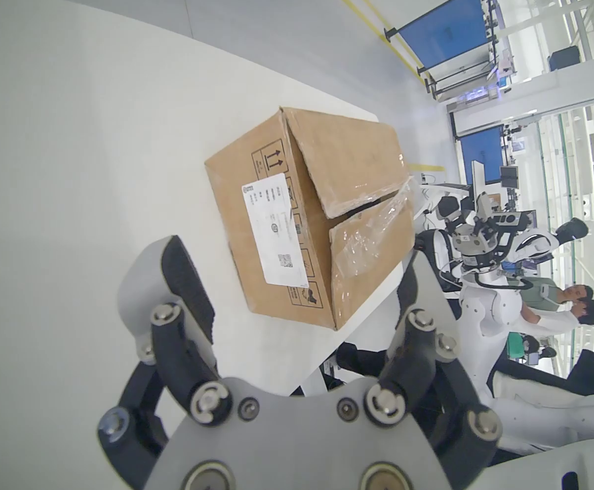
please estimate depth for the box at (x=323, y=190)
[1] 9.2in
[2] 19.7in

1

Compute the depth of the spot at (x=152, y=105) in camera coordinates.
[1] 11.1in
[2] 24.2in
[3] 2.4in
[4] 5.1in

1

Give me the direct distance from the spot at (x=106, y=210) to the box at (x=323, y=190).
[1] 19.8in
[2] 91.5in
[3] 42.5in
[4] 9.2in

4

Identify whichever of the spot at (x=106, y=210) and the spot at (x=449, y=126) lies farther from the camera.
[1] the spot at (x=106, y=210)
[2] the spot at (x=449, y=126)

2

